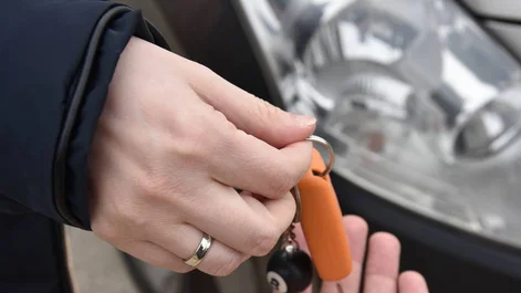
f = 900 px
Tell me how far into the scene the black jacket cuff at (91, 107) sits, measured from the camera. Answer in centimetres.
50.3

Pixel (405, 55) is how far from the camera (centimetres)?
74.4

What's the camera-distance offset of pixel (43, 234) beyond pixel (128, 210) (centimetres)?
14.4

